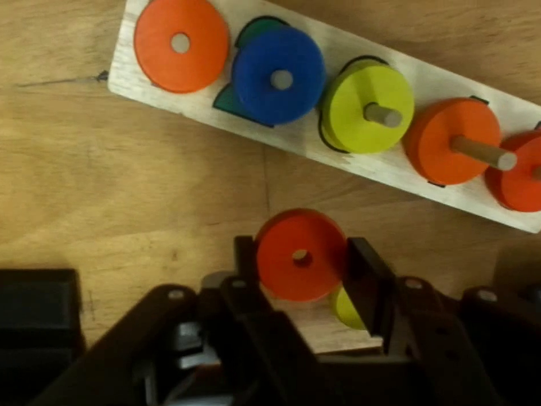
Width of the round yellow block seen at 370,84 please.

3.7 cm

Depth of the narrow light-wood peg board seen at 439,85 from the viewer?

18.0 cm

